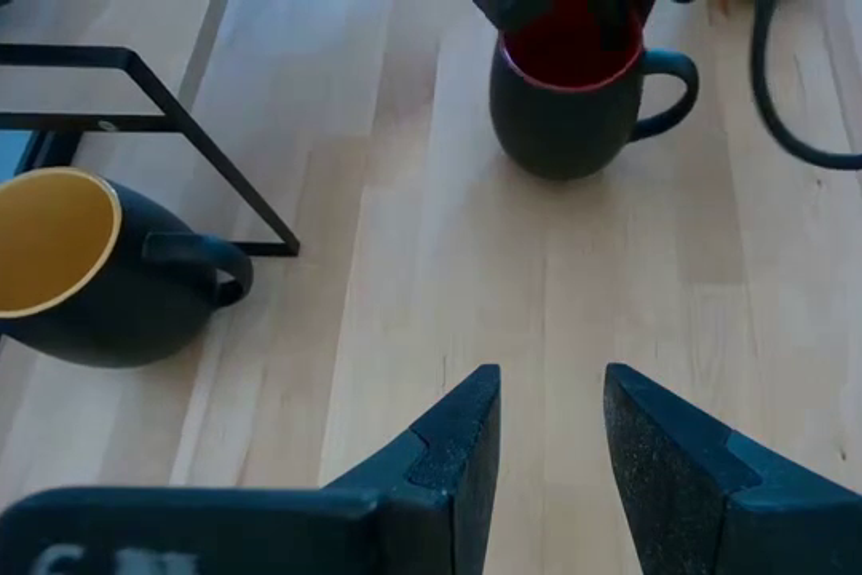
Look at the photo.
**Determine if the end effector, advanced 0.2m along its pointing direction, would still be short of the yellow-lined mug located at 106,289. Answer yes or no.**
no

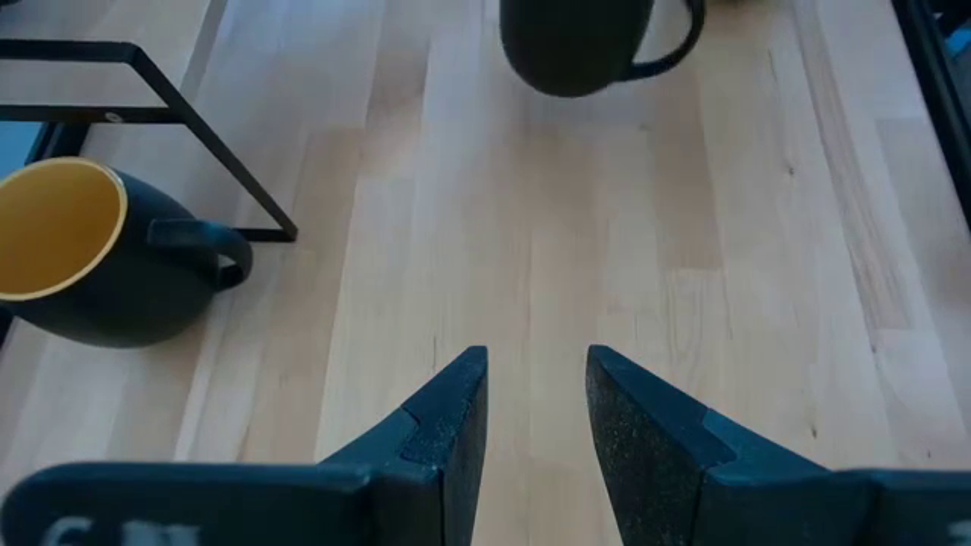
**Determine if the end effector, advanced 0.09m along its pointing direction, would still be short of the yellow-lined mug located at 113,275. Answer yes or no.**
yes

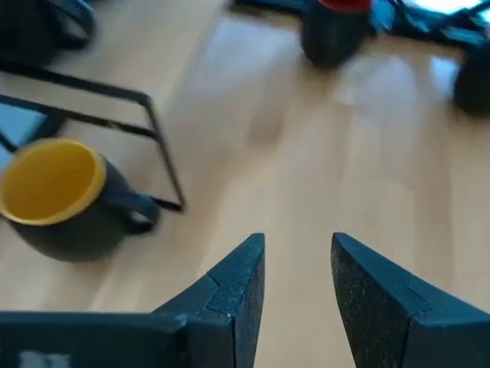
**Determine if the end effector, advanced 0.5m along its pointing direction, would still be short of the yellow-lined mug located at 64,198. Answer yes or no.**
no

